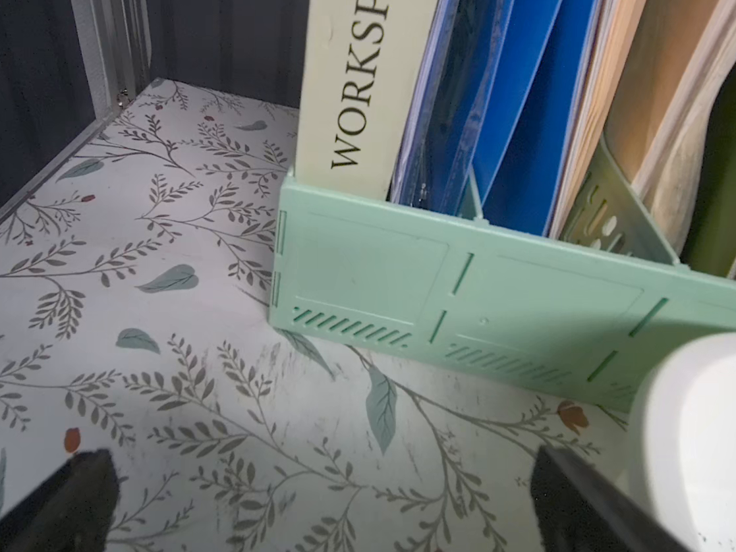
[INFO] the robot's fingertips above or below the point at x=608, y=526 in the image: Above.
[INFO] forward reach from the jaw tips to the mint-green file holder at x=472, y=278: 9.8 centimeters.
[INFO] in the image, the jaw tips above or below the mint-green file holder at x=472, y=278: Below.
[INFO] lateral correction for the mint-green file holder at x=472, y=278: Right.
